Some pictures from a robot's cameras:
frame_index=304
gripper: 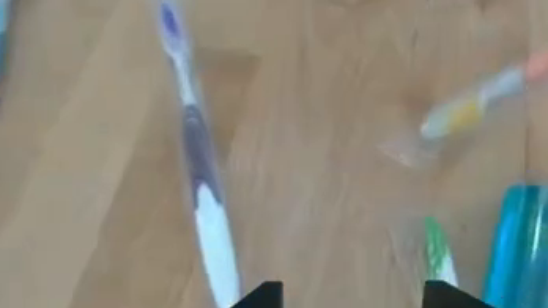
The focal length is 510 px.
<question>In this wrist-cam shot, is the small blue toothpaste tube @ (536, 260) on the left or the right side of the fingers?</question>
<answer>Right.</answer>
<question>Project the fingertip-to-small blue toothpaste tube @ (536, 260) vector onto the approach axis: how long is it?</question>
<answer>8.5 cm.</answer>
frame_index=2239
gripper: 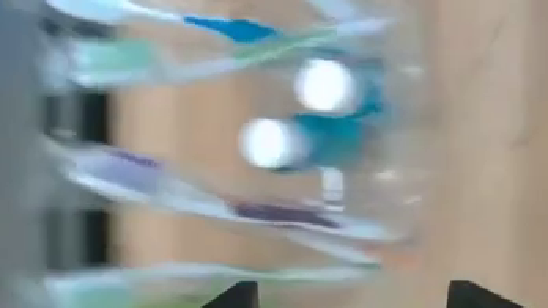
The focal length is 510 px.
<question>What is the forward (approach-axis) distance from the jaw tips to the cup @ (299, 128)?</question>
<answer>12.9 cm.</answer>
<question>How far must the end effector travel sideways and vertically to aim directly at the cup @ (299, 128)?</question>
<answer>Left 1.2 cm; up 1.2 cm.</answer>
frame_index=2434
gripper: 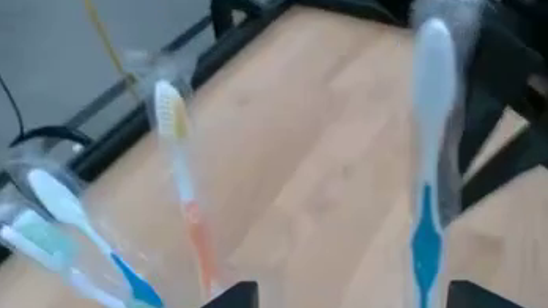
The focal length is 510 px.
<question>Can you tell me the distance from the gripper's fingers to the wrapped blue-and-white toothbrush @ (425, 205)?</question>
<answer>9.2 cm.</answer>
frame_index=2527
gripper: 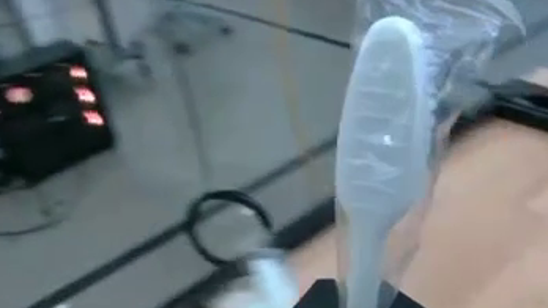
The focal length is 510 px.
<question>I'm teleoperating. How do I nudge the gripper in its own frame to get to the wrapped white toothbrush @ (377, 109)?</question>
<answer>Right 0.2 cm; up 4.2 cm; back 1.3 cm.</answer>
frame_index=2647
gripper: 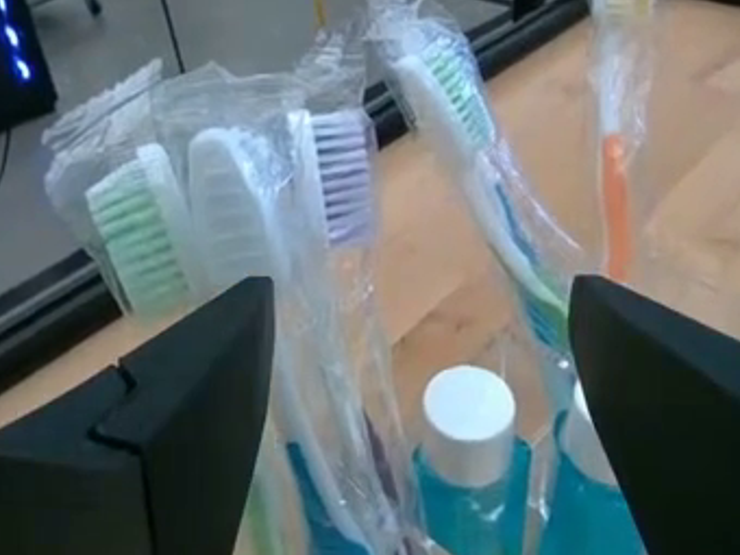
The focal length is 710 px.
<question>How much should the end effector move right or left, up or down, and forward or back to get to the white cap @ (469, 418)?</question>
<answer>Right 1.7 cm; down 5.4 cm; forward 3.9 cm.</answer>
